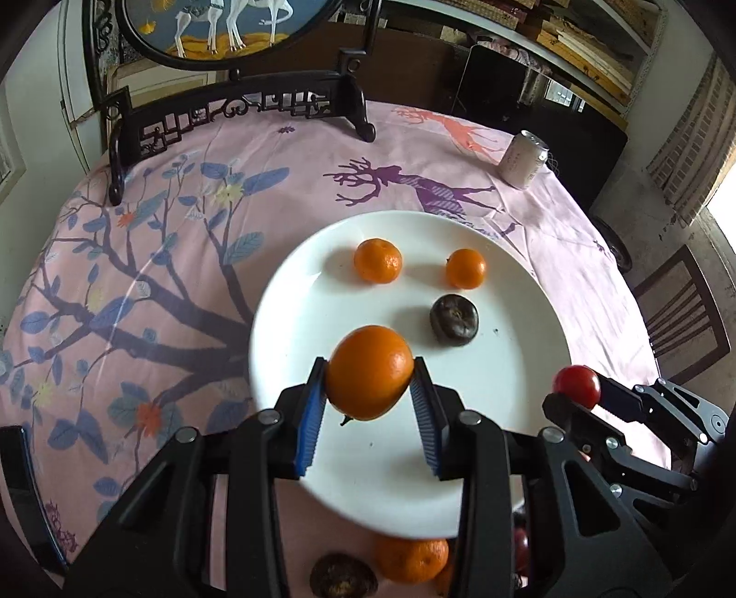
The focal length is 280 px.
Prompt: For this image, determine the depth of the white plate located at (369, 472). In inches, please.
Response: 6.0 inches

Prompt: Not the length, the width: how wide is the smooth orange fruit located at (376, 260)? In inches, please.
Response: 1.5 inches

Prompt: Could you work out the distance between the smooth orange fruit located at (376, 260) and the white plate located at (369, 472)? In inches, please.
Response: 5.8 inches

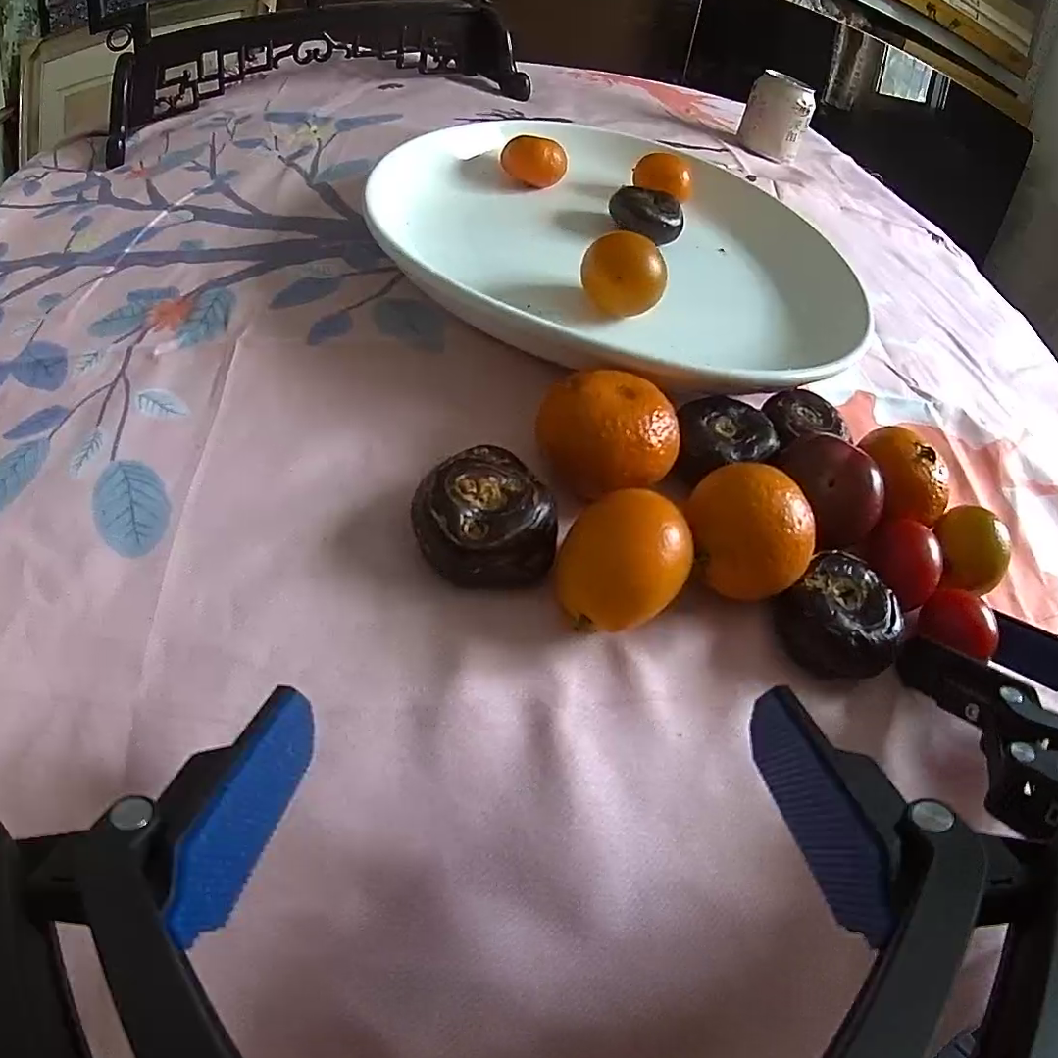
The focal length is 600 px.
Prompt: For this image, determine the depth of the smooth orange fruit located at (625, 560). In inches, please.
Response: 5.9 inches

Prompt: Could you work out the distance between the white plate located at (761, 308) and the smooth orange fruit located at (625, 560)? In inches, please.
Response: 7.9 inches

